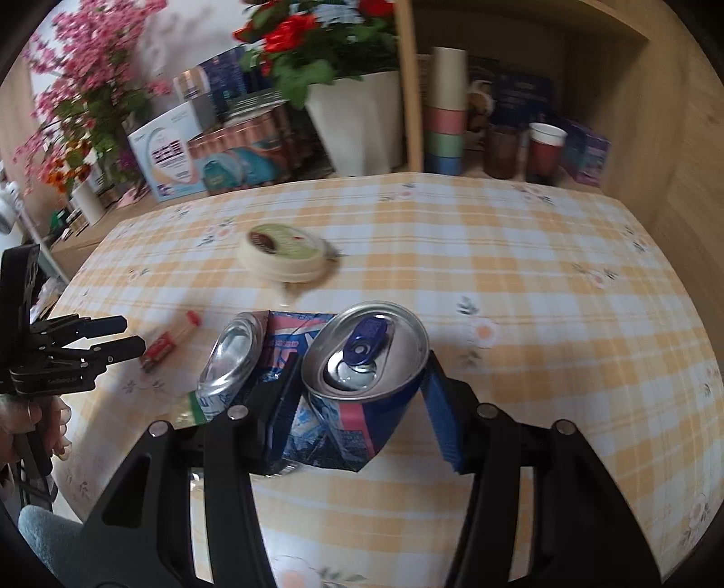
<question>Would you say the spot at 317,465 or the spot at 383,65 is farther from the camera?</question>
<answer>The spot at 383,65</answer>
<question>Would you say the spot at 564,367 or the spot at 345,64 is farther from the camera?</question>
<answer>The spot at 345,64</answer>
<question>Would you say the spot at 288,421 or the spot at 220,403 is farther from the camera?</question>
<answer>The spot at 220,403</answer>
<question>what's the real distance the spot at 317,465 to the spot at 315,298
Answer in centimetres.</question>
<answer>16.4 centimetres</answer>
